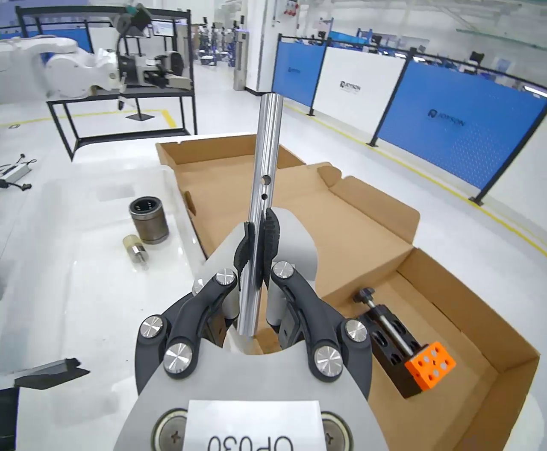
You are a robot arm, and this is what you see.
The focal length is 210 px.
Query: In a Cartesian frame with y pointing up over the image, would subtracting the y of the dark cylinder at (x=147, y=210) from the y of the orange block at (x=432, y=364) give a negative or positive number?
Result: negative
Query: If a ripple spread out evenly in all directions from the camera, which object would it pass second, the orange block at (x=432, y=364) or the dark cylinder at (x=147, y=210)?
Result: the dark cylinder
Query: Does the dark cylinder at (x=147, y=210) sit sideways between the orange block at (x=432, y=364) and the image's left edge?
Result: yes
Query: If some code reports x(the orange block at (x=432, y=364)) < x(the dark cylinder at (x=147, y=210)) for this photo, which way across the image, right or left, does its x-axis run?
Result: left
